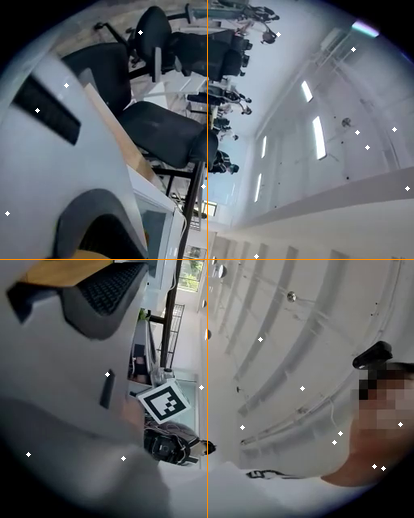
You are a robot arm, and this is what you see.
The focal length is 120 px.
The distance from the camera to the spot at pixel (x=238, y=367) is 4.23 metres.
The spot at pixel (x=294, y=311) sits 2.59 metres from the camera.
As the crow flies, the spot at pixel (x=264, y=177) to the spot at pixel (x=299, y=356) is 6.53 metres.
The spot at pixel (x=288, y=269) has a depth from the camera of 3.16 metres.
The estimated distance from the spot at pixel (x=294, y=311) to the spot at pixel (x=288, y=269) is 1.17 metres.
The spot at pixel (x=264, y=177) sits 4.68 metres from the camera.
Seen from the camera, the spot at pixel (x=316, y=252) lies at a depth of 2.31 metres.
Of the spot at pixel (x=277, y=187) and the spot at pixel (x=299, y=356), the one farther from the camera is the spot at pixel (x=277, y=187).
